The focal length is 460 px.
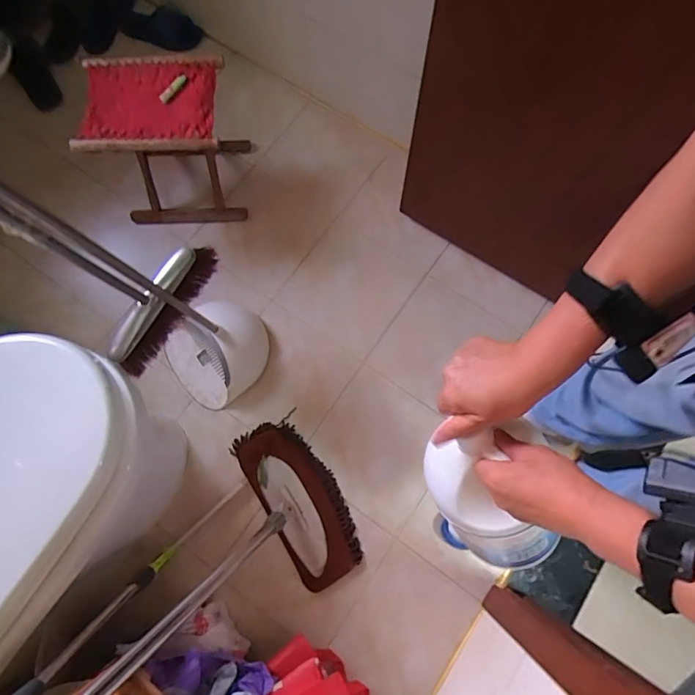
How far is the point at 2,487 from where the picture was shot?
0.798m

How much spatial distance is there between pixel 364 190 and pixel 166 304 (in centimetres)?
68.7

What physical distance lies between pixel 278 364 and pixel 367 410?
0.254 metres

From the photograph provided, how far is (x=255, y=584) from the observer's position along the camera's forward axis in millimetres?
1041

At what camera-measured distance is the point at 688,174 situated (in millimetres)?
316

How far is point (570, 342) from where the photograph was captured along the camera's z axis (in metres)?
0.390

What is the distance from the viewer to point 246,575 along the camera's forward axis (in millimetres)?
1046

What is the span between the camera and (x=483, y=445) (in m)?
0.482

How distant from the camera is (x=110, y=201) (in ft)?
4.265

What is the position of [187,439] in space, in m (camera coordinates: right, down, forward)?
(-0.388, 0.223, 1.124)

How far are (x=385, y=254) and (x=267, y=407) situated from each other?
1.721ft

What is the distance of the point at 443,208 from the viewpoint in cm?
116.2

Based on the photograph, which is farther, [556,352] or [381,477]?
[381,477]

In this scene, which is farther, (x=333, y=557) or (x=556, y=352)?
(x=333, y=557)

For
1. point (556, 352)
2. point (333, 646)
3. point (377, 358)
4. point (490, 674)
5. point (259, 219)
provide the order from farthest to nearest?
point (259, 219) > point (377, 358) > point (333, 646) > point (490, 674) > point (556, 352)

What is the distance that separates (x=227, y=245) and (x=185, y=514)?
74.7 centimetres

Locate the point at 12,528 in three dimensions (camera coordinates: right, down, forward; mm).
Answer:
(-583, 314, 806)

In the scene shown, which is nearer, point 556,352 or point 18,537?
point 556,352

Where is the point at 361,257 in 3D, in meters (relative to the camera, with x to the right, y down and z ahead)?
(0.039, -0.247, 1.278)

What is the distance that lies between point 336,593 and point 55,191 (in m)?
1.225

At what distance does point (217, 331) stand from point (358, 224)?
1.616ft

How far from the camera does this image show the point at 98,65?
41.24 inches

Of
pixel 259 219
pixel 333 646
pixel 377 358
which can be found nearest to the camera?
pixel 333 646
